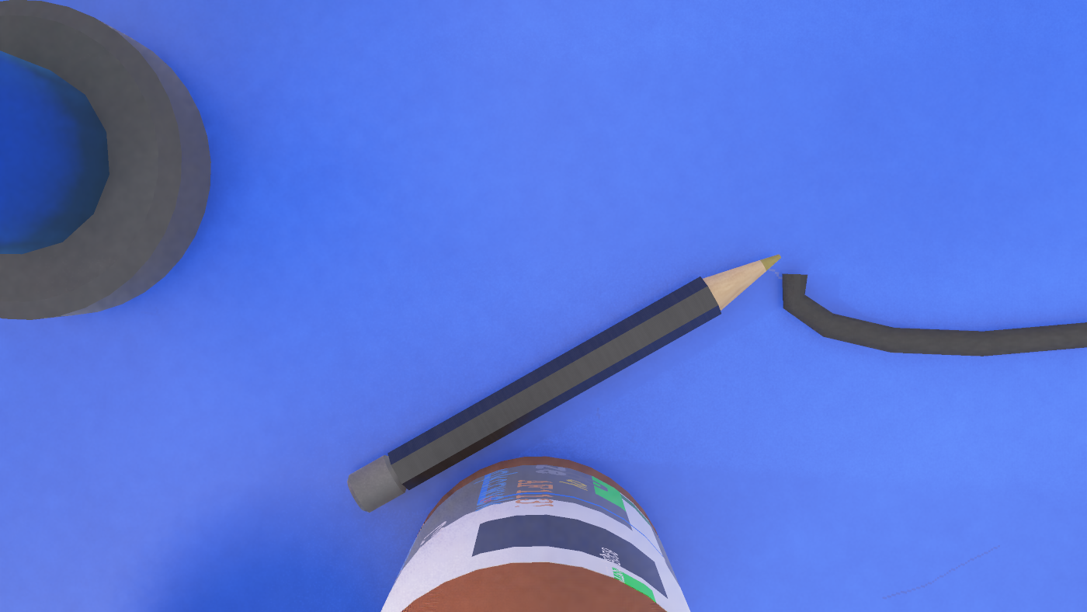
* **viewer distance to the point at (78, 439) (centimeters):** 34.1
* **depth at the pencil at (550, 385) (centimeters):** 33.1
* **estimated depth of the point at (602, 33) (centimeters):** 33.8
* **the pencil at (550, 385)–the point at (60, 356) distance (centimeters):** 11.8
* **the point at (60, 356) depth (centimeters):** 34.0
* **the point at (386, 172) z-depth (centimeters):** 33.9
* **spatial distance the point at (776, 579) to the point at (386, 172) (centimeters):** 13.6
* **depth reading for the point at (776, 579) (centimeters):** 34.2
